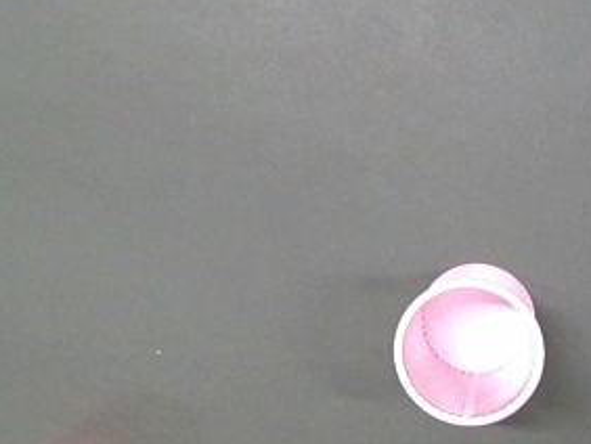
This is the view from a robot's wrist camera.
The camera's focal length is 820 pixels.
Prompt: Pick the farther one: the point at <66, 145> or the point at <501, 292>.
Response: The point at <66, 145>.

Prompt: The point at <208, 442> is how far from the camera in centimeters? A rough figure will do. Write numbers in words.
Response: Sixty-two centimetres.

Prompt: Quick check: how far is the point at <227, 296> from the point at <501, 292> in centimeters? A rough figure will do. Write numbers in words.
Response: Twenty-two centimetres.

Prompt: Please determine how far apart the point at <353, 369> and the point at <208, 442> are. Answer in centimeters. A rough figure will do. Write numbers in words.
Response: Thirteen centimetres.

